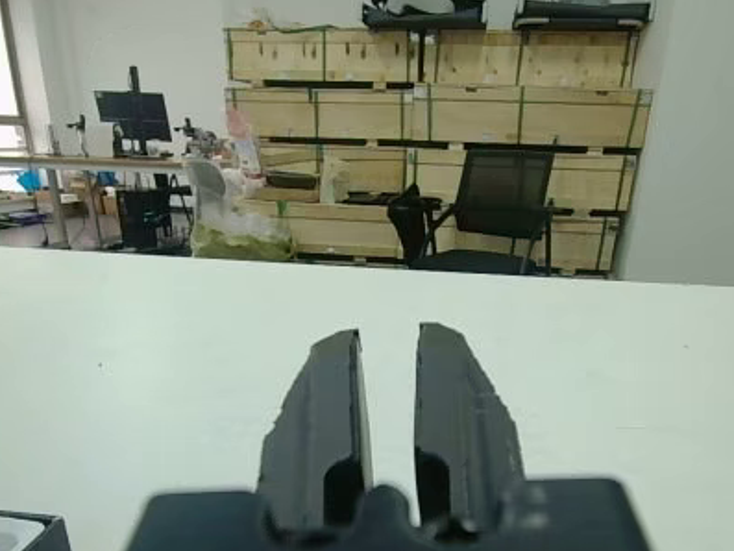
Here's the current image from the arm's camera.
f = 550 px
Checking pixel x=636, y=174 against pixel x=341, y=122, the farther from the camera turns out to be pixel x=341, y=122.
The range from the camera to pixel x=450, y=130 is 2.8 metres.
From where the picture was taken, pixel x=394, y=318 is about 0.5 metres away.
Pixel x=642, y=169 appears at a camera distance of 2.5 metres.
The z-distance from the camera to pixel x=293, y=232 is 2.9 metres.
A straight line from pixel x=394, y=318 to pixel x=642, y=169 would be 2.4 metres long.
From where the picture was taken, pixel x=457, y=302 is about 0.6 metres away.
